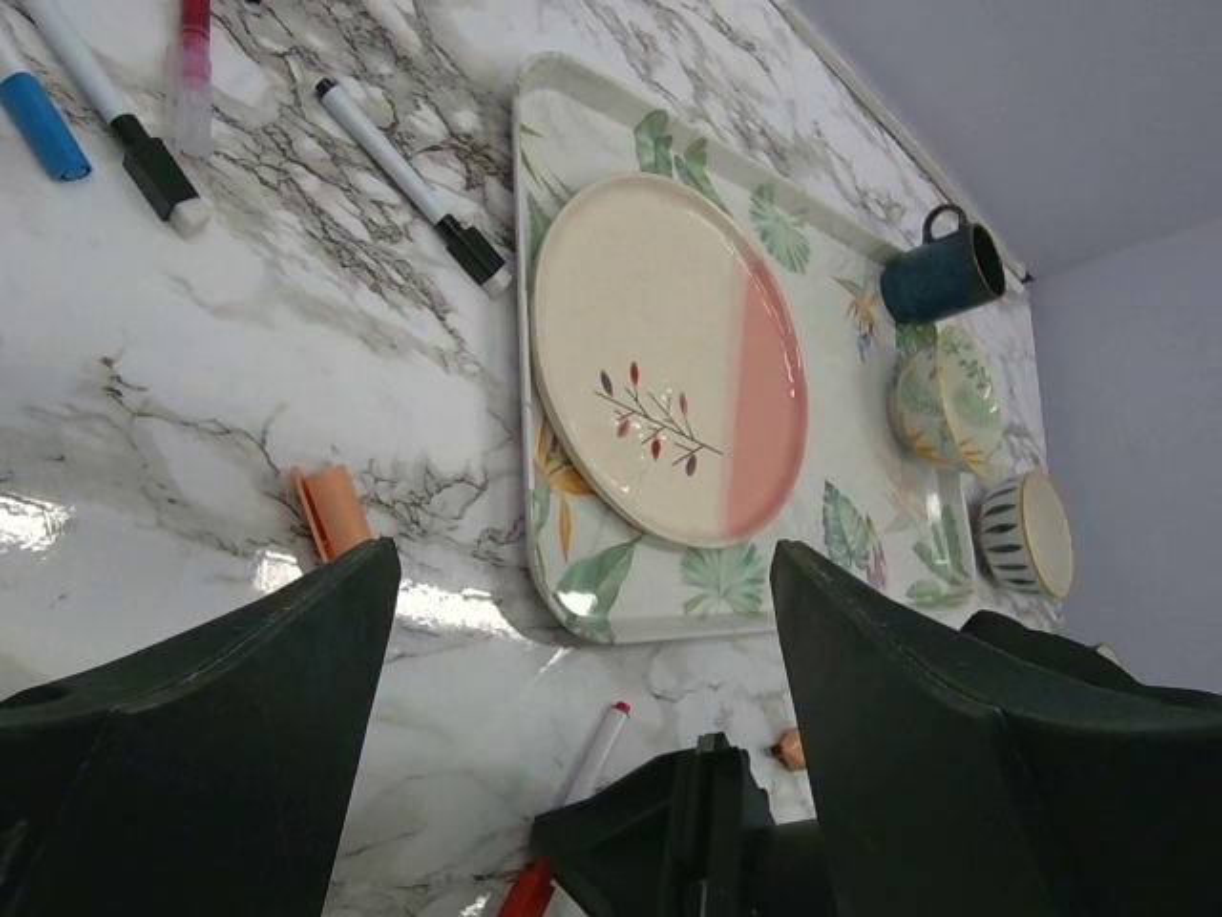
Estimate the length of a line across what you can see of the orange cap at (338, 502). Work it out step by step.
Actual size ≈ 1.9 cm
Opposite edges: (306, 515), (356, 496)
Size in pixels = √((356 − 306)² + (515 − 496)²) = 53 px
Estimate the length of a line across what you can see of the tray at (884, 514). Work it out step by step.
Actual size ≈ 30.7 cm
Opposite edges: (733, 151), (754, 630)
Size in pixels = √((754 − 733)² + (630 − 151)²) = 479 px
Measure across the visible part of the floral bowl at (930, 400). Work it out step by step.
Actual size ≈ 10.9 cm
Opposite edges: (941, 329), (947, 469)
Size in pixels = √((947 − 941)² + (469 − 329)²) = 140 px
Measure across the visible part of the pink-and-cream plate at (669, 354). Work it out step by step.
Actual size ≈ 20.4 cm
Opposite edges: (606, 179), (727, 544)
Size in pixels = √((727 − 606)² + (544 − 179)²) = 385 px
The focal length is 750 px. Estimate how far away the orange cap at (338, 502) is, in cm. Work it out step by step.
Depth = focal length × actual size ÷ size in pixels = 750 × 1.9 ÷ 53 = 26.9 cm
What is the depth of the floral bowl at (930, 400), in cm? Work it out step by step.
Depth = focal length × actual size ÷ size in pixels = 750 × 10.9 ÷ 140 = 58.4 cm
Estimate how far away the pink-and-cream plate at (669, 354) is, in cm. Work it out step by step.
Depth = focal length × actual size ÷ size in pixels = 750 × 20.4 ÷ 385 = 39.7 cm
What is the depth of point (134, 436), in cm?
24.2
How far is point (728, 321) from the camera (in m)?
0.447
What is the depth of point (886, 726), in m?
0.090
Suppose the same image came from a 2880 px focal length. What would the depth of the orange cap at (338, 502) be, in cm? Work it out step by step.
Depth = focal length × actual size ÷ size in pixels = 2880 × 1.9 ÷ 53 = 103.2 cm
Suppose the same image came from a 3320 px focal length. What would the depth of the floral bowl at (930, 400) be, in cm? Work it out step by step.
Depth = focal length × actual size ÷ size in pixels = 3320 × 10.9 ÷ 140 = 258.5 cm
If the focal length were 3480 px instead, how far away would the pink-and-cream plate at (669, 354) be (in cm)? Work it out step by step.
Depth = focal length × actual size ÷ size in pixels = 3480 × 20.4 ÷ 385 = 184.4 cm
